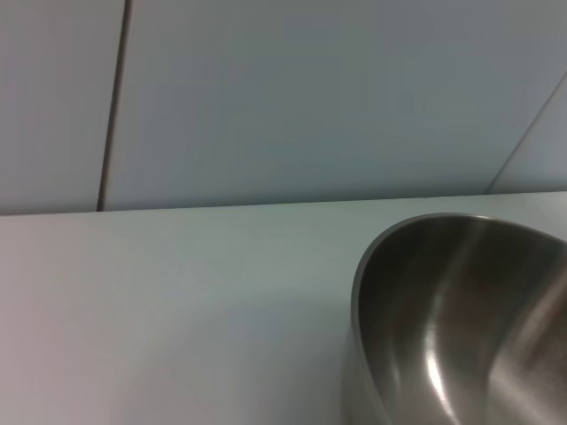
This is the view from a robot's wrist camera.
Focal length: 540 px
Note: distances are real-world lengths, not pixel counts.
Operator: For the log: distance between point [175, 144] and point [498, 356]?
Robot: around 23.1 centimetres
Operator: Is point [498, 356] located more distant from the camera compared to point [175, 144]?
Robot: no
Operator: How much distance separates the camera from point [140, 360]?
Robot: around 27.5 centimetres
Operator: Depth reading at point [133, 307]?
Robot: around 30.0 centimetres
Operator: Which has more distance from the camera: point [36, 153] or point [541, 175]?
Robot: point [541, 175]
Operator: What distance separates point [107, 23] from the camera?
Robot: around 28.0 centimetres
